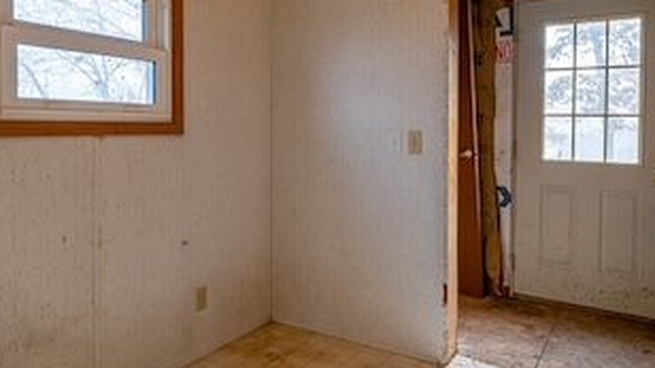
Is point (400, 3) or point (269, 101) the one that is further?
point (269, 101)

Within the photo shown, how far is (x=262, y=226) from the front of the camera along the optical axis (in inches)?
115

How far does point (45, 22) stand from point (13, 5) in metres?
0.12

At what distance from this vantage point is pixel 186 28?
89.9 inches

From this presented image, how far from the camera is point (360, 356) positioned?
259cm

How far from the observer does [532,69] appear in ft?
10.4

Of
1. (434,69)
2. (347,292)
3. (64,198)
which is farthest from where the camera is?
(347,292)

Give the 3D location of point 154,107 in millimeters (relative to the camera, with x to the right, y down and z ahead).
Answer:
(-805, -377, 2205)

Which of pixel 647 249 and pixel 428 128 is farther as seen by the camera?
pixel 647 249

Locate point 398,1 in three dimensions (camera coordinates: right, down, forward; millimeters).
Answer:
(384, -981, 2359)

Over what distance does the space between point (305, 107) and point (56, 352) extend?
64.4 inches

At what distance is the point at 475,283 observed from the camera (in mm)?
3508

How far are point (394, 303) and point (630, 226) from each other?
65.6 inches

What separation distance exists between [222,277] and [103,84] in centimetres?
121

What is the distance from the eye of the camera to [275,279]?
301 cm

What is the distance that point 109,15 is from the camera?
1985mm

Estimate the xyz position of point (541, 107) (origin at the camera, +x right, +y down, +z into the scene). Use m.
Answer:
(1.51, -0.55, 3.17)

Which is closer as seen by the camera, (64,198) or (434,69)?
(64,198)

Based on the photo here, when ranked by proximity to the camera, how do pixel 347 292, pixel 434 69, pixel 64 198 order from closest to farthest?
pixel 64 198 → pixel 434 69 → pixel 347 292

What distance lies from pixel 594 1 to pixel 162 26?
105 inches

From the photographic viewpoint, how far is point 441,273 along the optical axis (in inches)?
95.7

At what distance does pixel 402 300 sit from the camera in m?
2.56

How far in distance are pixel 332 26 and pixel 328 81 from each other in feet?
1.03
